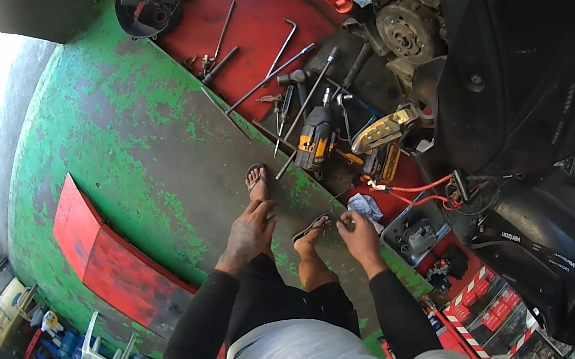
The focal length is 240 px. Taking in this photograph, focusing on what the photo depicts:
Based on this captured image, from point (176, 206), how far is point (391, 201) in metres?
1.027

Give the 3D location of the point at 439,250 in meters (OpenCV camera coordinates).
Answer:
(0.646, 0.305, 0.843)

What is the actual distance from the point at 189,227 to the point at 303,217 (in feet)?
2.070

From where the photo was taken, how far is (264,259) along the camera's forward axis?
26.50 inches

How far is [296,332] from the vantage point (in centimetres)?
35.8

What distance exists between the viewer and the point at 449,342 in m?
1.146

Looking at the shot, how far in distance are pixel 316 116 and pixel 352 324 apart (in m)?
0.525

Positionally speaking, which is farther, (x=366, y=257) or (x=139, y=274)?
(x=139, y=274)

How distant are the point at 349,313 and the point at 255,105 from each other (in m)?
0.619

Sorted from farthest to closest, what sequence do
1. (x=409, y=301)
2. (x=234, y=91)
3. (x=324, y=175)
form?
1. (x=324, y=175)
2. (x=234, y=91)
3. (x=409, y=301)

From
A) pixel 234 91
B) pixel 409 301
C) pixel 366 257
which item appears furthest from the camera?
pixel 234 91

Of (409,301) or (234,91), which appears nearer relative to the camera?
(409,301)

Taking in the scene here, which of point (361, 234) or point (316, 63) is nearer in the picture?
point (361, 234)

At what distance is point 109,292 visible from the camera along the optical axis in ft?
3.515

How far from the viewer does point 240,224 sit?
0.493 metres

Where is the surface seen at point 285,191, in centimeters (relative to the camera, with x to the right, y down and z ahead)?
(-0.9, 5.9, 122.8)

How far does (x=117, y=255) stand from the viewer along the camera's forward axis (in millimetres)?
1024

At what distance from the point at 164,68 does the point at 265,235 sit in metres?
0.973

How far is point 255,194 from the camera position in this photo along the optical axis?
1155 millimetres

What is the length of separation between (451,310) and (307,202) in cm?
155.1

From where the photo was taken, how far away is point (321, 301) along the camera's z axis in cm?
56.4

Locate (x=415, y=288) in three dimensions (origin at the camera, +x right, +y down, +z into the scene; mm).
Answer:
(1033, 895, 1613)

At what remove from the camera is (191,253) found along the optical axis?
1.266 m
